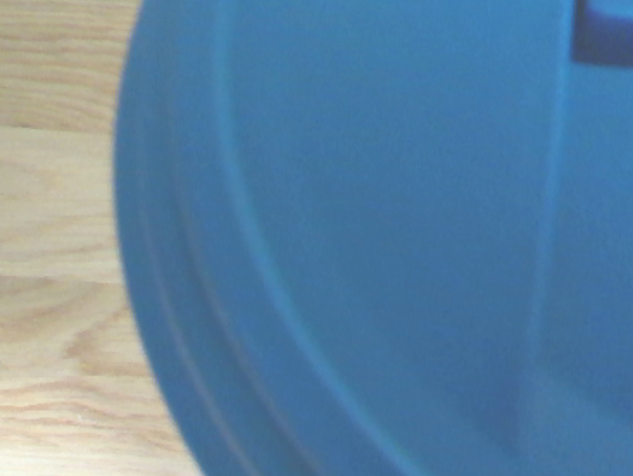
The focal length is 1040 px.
depth of the point at (175, 461)	0.31 m
depth of the point at (104, 473)	0.30 m
depth of the point at (12, 59)	0.35 m
depth of the point at (47, 300)	0.32 m
depth of the point at (81, 9)	0.36 m
depth of the point at (109, 356)	0.32 m
the point at (47, 244) camera distance	0.33 m
